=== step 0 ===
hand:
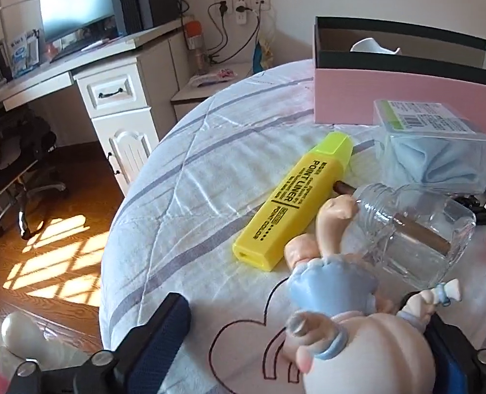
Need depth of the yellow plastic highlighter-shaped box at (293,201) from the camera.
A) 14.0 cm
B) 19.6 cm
A

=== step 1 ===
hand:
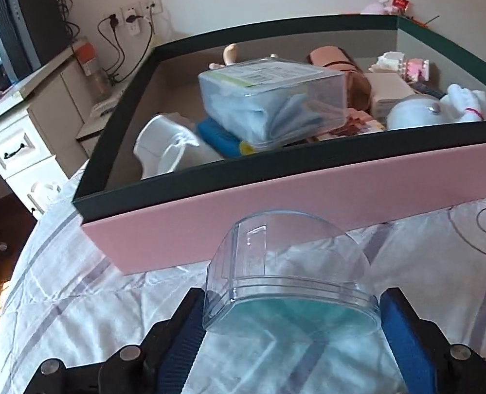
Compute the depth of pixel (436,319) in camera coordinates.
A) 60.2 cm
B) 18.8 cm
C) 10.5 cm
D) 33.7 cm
C

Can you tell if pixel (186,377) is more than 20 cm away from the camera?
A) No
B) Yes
A

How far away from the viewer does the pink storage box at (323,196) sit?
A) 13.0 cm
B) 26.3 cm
A

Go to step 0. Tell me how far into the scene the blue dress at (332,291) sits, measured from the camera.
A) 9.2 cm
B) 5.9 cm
A

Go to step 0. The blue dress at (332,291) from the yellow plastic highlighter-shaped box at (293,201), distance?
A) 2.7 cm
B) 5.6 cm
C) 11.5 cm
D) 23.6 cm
B

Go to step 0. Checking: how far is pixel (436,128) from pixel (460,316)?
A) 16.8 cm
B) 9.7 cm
B

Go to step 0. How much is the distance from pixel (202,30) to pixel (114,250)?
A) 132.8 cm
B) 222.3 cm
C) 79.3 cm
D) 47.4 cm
A

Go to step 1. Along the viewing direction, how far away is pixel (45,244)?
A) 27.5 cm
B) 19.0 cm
B

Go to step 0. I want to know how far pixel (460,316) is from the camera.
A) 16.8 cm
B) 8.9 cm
B

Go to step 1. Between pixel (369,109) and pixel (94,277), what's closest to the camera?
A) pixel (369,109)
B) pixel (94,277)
B

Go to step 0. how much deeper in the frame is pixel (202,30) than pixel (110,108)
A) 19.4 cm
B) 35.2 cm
A

